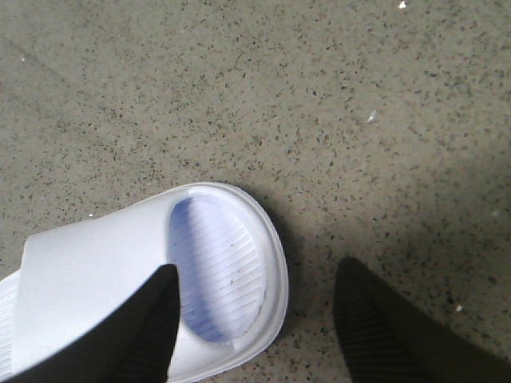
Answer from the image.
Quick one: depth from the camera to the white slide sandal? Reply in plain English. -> Along the camera's viewing axis, the white slide sandal is 19.6cm out.
